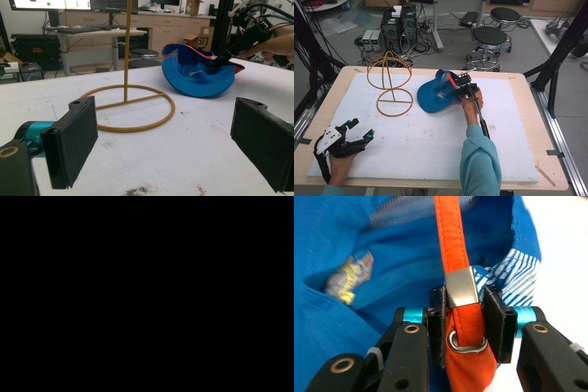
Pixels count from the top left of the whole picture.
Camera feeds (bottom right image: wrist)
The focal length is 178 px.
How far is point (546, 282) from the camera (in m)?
0.145
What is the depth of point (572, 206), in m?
0.201
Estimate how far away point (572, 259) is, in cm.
15.4
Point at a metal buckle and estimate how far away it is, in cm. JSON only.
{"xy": [461, 287], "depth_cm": 9.4}
